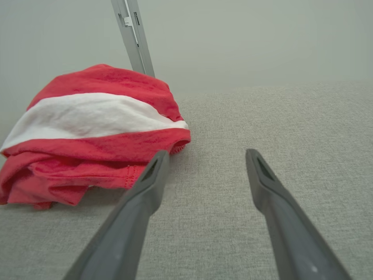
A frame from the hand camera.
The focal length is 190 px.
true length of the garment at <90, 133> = 16.6 cm
